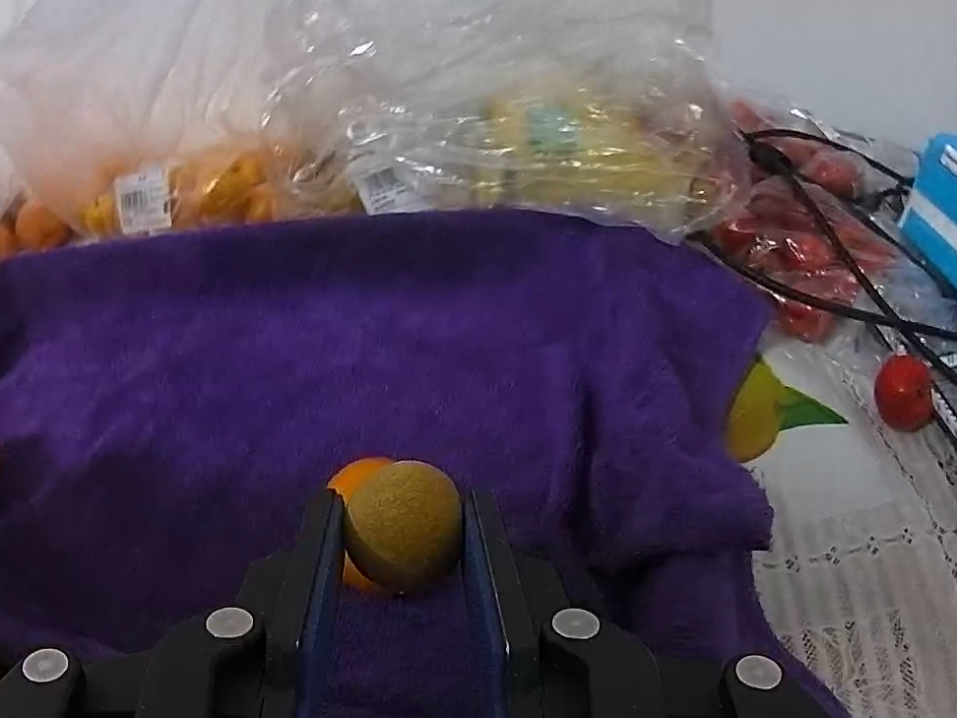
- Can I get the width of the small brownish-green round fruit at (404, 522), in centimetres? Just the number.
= 2.2
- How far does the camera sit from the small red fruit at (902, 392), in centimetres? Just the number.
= 16.3
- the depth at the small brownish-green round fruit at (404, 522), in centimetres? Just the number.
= 10.7
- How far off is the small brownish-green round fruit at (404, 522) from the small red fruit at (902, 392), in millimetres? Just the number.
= 188
